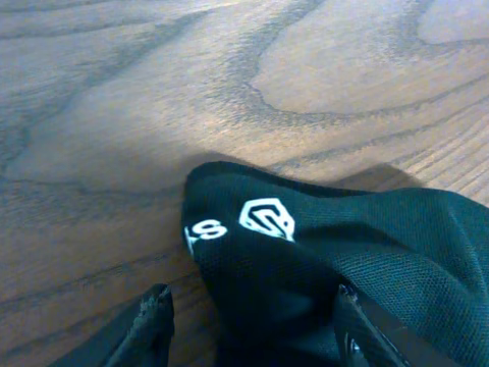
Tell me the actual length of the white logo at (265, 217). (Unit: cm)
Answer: 1.8cm
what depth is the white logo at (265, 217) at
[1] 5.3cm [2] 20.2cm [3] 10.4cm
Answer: 3
